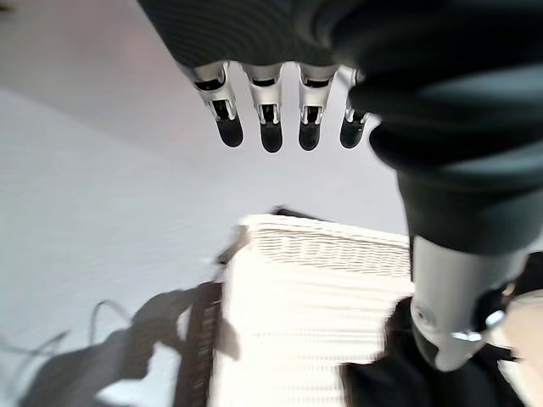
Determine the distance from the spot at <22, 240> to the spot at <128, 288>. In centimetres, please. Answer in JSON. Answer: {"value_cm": 15.5}
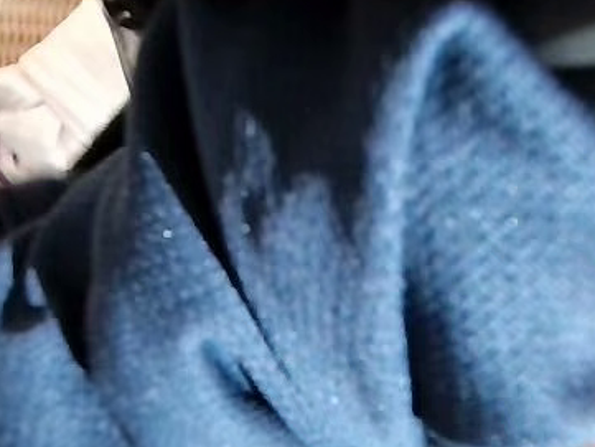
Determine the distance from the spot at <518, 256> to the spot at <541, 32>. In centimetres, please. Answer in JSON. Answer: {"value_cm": 2.7}
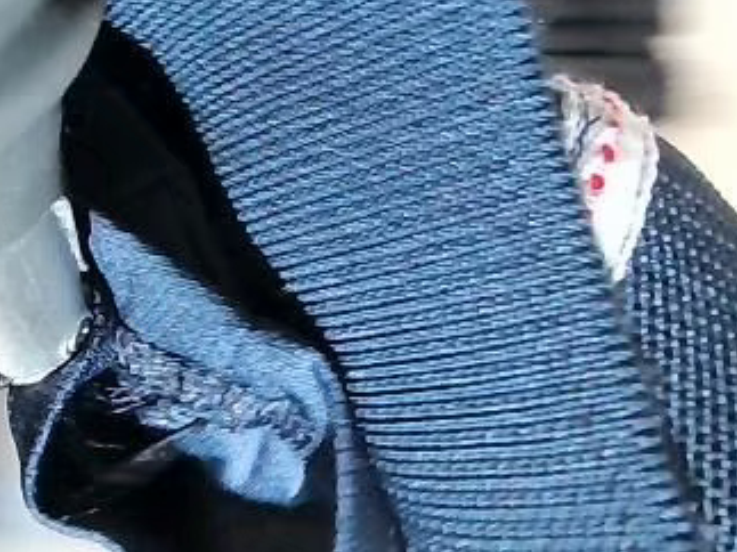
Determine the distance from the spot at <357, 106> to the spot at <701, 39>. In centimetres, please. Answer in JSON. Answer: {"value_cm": 22.2}
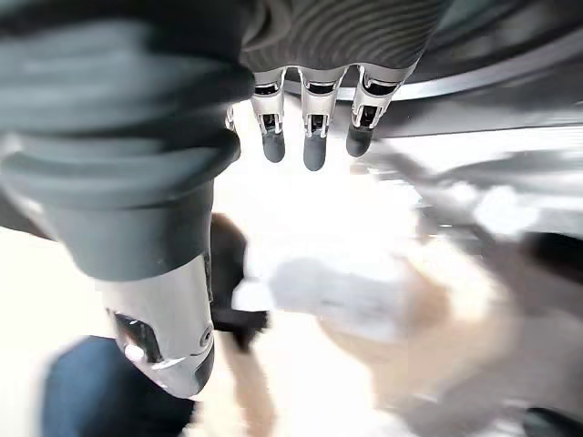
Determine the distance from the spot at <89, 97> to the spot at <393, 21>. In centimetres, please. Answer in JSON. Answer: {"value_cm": 6.8}
